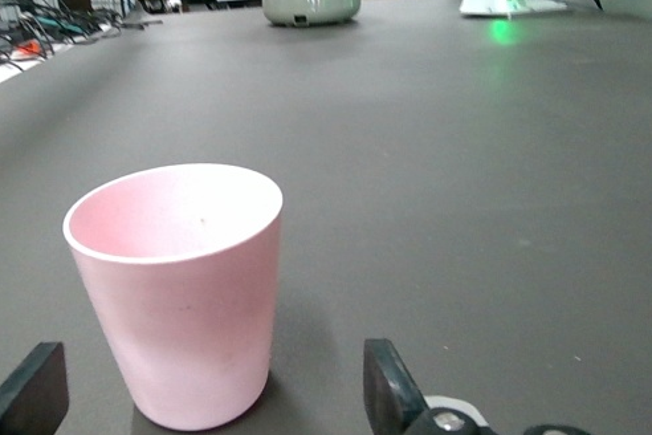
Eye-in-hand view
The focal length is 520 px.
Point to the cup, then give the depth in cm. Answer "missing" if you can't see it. <175, 291>, 15.3 cm
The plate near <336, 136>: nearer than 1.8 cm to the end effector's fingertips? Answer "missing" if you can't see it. missing
